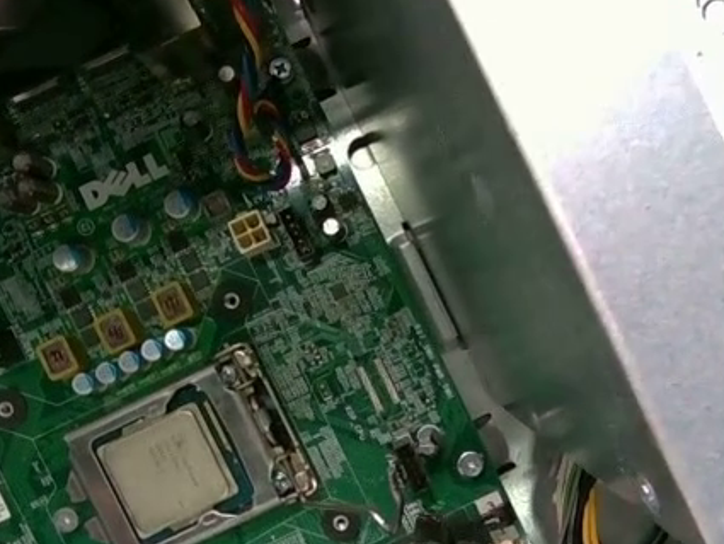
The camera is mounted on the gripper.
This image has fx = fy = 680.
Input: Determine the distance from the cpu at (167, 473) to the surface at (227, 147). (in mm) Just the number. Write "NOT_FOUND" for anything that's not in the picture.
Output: 99
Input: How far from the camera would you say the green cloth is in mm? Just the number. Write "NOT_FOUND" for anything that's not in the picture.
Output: NOT_FOUND
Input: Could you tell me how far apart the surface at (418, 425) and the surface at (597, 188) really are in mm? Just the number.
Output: 150
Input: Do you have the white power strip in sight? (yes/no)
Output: no
